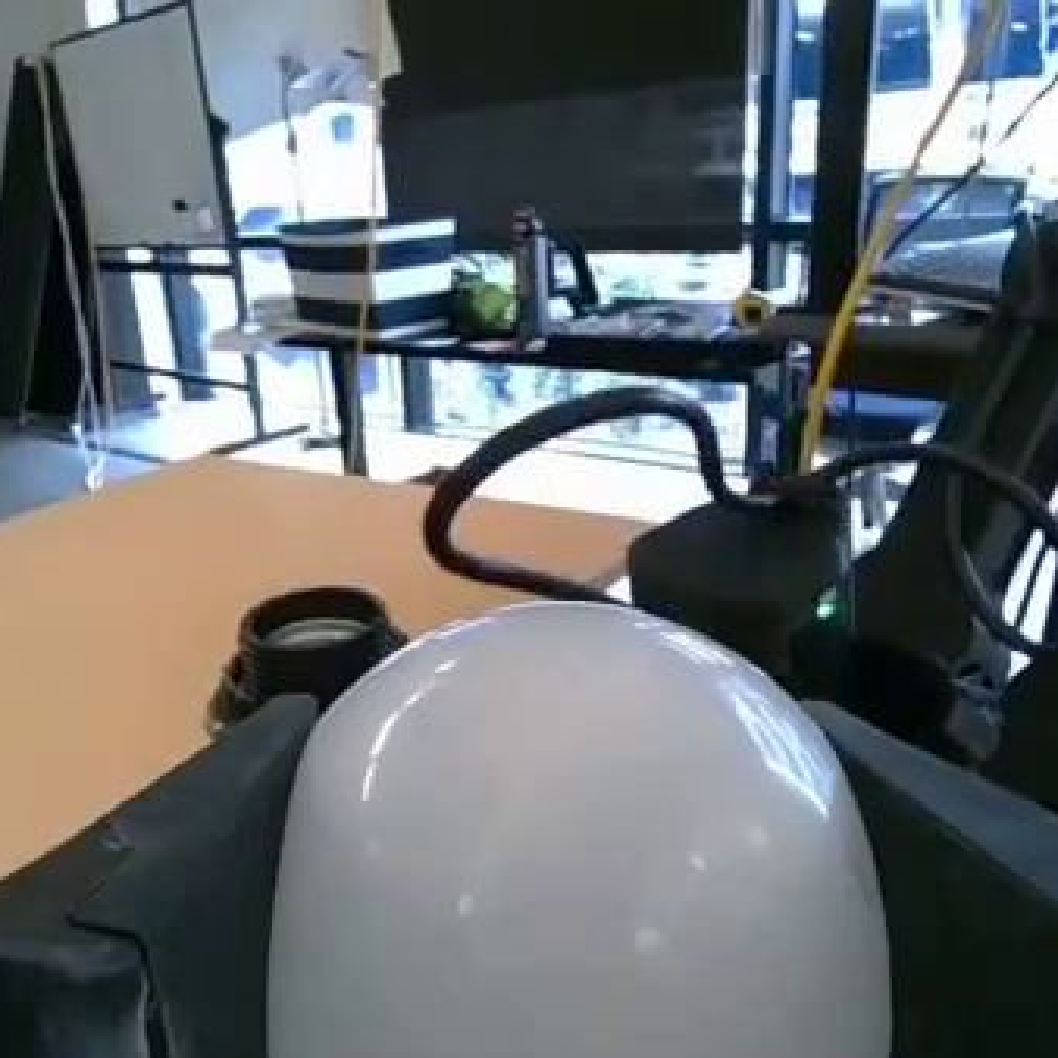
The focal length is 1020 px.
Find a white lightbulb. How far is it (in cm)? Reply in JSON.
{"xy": [583, 934], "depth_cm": 7.7}
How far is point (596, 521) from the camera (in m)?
1.07
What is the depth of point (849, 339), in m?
0.89
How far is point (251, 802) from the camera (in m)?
0.08
